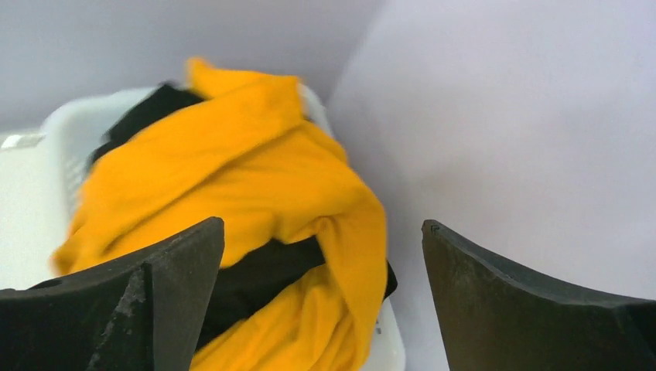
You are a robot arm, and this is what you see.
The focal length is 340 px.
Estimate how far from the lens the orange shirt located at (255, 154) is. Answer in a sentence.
The camera is 259 mm from the orange shirt located at (255, 154).
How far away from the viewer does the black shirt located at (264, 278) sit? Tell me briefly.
Depth: 274 mm.
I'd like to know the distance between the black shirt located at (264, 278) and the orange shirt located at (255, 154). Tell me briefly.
101 mm or so.
